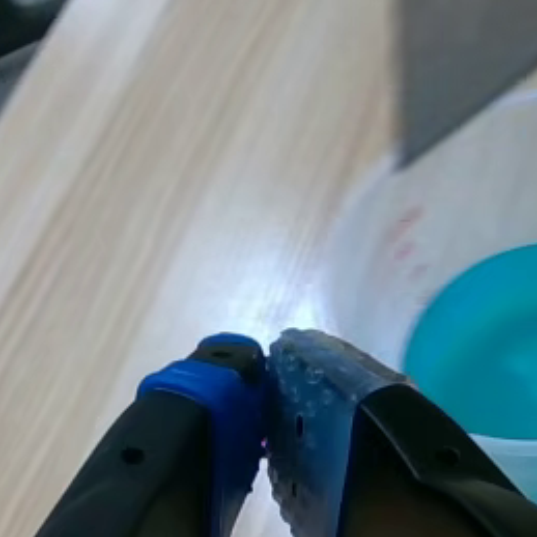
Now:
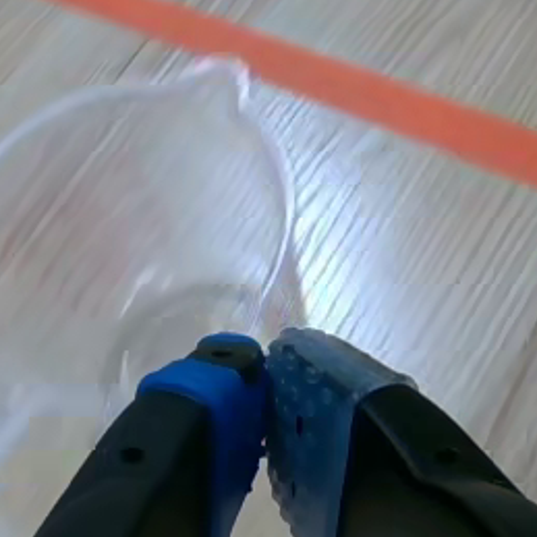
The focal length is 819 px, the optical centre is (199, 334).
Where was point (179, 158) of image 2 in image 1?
out of view
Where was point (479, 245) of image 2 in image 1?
out of view
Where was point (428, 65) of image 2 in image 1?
out of view
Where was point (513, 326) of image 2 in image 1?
out of view
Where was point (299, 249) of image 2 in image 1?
out of view
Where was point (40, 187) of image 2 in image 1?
out of view
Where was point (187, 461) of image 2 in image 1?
on the gripper
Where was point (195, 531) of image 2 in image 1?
on the gripper
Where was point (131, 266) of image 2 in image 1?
out of view
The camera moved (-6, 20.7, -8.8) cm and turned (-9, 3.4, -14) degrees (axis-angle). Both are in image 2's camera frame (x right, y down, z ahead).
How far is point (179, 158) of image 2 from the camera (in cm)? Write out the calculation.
Match in image 1: out of view, so can't triangulate
Depth by eye ~ 31.7 cm
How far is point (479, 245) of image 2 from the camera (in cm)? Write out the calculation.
Match in image 1: out of view, so can't triangulate
Depth by eye ~ 26.8 cm
